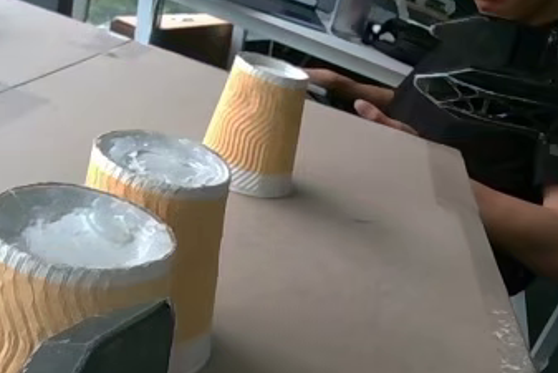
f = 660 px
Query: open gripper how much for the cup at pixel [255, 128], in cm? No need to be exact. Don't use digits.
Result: Six centimetres
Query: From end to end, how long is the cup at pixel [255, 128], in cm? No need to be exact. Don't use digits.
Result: Ten centimetres
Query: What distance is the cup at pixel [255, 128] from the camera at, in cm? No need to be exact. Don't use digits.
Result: Forty-four centimetres
